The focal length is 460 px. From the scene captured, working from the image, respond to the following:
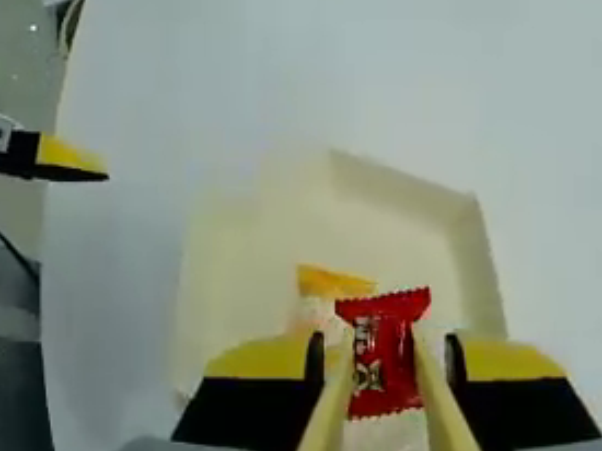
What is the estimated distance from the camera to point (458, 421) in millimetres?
72

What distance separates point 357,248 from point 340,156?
66 mm

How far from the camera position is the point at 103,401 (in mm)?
294

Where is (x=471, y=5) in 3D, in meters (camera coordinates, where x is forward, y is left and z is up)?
(0.431, -0.181, 0.235)

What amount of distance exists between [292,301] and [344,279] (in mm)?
39

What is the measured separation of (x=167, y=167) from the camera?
0.388m

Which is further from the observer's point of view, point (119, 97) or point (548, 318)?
point (119, 97)

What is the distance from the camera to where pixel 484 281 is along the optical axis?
0.263 m

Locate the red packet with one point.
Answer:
(384, 353)

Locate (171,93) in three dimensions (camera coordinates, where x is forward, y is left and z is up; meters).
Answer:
(0.437, 0.133, 0.126)

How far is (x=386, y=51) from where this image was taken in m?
0.414

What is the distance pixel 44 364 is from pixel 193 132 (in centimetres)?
24.1

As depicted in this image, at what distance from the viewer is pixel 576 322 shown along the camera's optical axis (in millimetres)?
258

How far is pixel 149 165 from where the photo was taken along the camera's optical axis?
1.291ft

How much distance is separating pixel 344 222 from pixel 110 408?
0.218 metres

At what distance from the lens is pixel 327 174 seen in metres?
0.332

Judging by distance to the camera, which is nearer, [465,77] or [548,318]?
[548,318]

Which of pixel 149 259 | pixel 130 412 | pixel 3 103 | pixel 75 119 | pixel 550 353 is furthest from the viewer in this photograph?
pixel 3 103
